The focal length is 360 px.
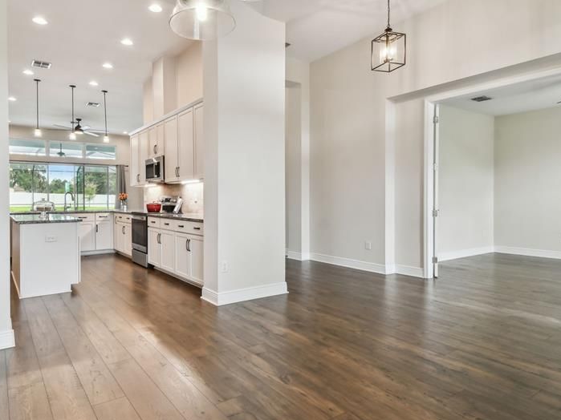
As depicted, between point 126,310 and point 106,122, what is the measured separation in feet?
25.4

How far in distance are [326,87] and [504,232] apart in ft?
16.0

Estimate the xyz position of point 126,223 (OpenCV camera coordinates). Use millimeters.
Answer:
(-2968, 253, 6608)

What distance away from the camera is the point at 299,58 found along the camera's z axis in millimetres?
6183

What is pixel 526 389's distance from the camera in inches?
92.1

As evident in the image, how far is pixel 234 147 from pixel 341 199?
2.68m

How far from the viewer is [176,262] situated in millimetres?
4682

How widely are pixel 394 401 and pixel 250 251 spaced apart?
221 centimetres

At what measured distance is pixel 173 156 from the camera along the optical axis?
5.26 metres

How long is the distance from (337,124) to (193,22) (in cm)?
405

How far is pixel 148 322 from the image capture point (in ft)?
10.3

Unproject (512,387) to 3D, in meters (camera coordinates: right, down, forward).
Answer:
(1.31, 1.02, 2.35)

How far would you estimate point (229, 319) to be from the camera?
10.9 feet

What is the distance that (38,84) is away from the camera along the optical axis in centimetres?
638

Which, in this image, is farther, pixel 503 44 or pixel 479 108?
pixel 479 108

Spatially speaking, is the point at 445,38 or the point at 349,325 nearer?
the point at 349,325

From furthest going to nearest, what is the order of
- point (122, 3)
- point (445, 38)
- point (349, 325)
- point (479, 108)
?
point (479, 108) > point (445, 38) > point (122, 3) > point (349, 325)

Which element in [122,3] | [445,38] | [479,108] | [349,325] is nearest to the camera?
[349,325]

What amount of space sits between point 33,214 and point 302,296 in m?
4.79

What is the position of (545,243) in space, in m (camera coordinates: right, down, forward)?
(4.86, 0.60, 7.58)

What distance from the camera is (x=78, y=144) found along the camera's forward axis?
10.2 meters

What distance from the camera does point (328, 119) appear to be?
6171 millimetres
